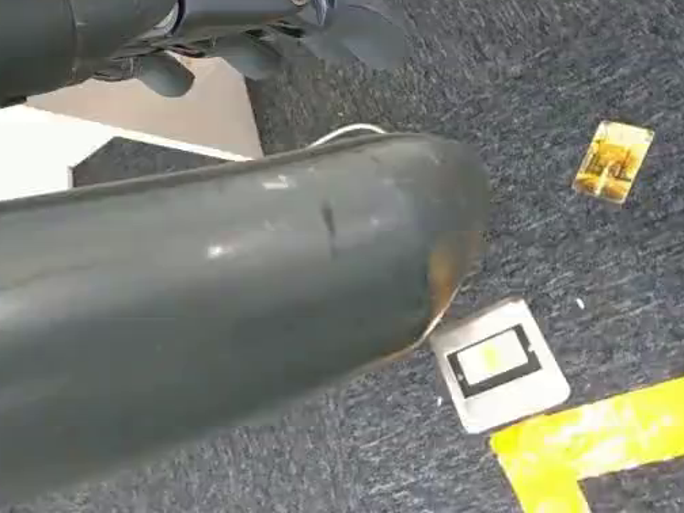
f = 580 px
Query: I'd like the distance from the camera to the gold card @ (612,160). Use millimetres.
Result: Depth: 615 mm.
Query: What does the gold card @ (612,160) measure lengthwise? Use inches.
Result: I'd guess 3.3 in.
